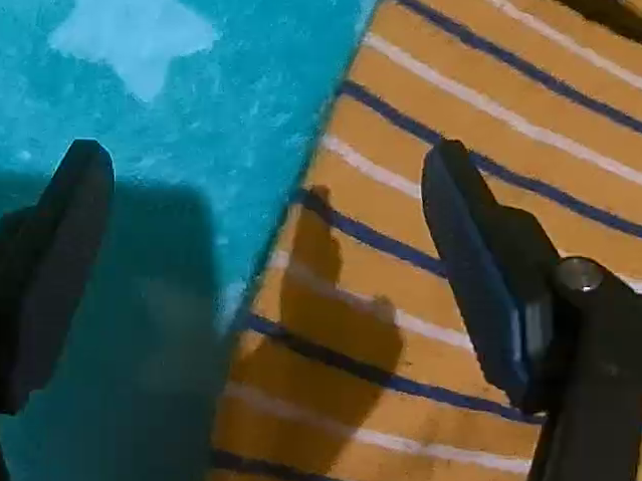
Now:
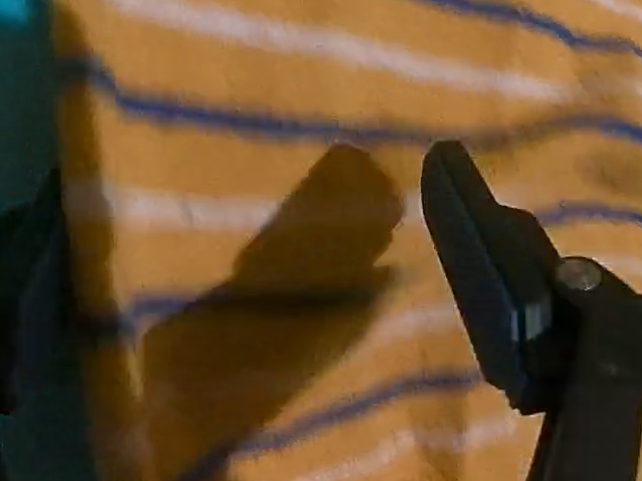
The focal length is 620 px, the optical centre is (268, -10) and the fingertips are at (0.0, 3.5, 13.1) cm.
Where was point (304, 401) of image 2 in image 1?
out of view
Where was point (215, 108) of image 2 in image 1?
[359, 368]
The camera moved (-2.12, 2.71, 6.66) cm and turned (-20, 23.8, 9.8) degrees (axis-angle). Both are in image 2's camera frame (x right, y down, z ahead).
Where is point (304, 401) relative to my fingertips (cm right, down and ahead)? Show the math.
In image 1: out of view, so can't triangulate
Estimated depth: about 12.3 cm
Right of the camera: about 0.8 cm
Down from the camera: about 9.7 cm
Offset = (right, down, depth) - fingertips = (0.8, 9.7, 12.3) - (0.0, 3.5, 13.1) = (0.8, 6.2, -0.8) cm
Would closing now pinch that exact spot? no
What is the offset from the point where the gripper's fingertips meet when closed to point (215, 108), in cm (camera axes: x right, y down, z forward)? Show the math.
In image 1: (359, 368)
Lens distortion: too large to triangulate
Estimated depth: about 12.5 cm
Right of the camera = (x - centre x) * depth / focal length = (215 - 268) * 12.5 / 620 = -1.1 cm
Down from the camera = (y - centre y) * depth / focal length = (108 - (-10)) * 12.5 / 620 = 2.4 cm
Offset = (right, down, depth) - fingertips = (-1.1, 2.4, 12.5) - (0.0, 3.5, 13.1) = (-1.1, -1.1, -0.6) cm
Would closing now pinch that exact spot? maybe
